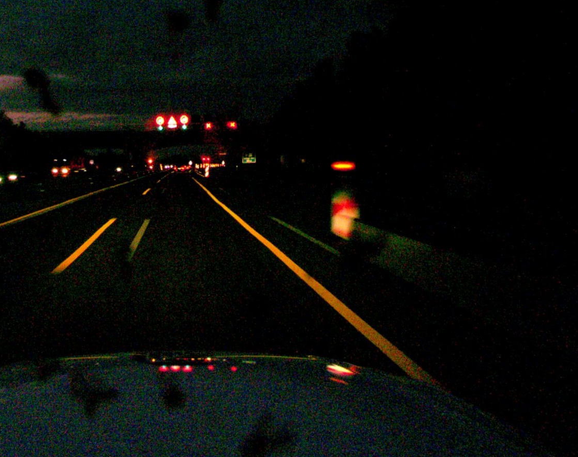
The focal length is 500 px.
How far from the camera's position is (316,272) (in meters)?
7.37

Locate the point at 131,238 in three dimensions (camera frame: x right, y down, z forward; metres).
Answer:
(-3.22, 0.26, 10.18)

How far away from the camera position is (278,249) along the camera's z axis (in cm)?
908

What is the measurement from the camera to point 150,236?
33.9ft

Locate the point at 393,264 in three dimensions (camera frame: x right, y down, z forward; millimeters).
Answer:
(1322, 440, 7289)

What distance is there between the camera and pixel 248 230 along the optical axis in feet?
37.6

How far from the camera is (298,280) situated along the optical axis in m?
6.89

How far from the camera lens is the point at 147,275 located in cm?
681

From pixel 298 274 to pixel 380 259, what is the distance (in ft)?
3.99

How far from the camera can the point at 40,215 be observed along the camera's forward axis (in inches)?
559

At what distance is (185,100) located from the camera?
7248cm

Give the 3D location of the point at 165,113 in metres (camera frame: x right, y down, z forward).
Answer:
(-17.90, -16.70, 72.19)

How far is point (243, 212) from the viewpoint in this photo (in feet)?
51.4

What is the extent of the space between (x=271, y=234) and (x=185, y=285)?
469 cm
